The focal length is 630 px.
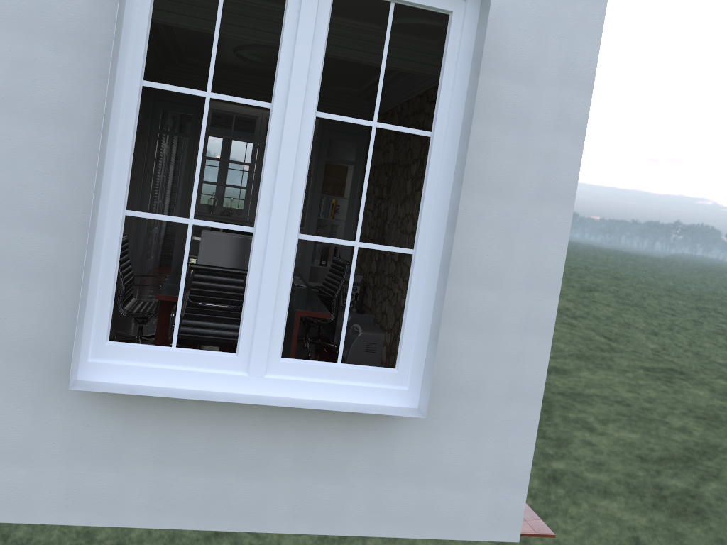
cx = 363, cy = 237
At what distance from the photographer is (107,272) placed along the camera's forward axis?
2.63 metres

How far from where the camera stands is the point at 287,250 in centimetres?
277

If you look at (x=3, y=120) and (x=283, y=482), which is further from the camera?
(x=283, y=482)

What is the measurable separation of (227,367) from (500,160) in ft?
5.29

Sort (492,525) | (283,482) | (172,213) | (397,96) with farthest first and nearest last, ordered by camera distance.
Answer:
(172,213)
(397,96)
(492,525)
(283,482)

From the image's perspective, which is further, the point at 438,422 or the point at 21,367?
the point at 438,422

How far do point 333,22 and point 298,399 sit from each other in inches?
127

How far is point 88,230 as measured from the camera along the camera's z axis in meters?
2.72

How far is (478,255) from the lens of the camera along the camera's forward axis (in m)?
3.08

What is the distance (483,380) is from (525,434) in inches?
14.7

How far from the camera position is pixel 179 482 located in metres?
2.87

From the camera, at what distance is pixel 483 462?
317cm

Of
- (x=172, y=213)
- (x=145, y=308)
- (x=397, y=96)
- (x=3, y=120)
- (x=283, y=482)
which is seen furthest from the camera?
(x=172, y=213)

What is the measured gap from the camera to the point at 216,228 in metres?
6.67

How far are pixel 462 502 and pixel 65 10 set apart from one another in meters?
2.92

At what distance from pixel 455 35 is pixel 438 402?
5.74 feet

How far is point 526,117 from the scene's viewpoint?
3078 millimetres

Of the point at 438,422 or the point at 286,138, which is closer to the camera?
the point at 286,138

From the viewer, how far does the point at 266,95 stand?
8.11 m

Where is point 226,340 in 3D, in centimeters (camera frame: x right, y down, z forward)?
(-99, 75, 454)

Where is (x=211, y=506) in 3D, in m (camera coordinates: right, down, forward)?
(-0.71, 1.25, 2.91)

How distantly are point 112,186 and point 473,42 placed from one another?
67.0 inches

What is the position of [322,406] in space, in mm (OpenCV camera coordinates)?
(-179, 742, 2750)
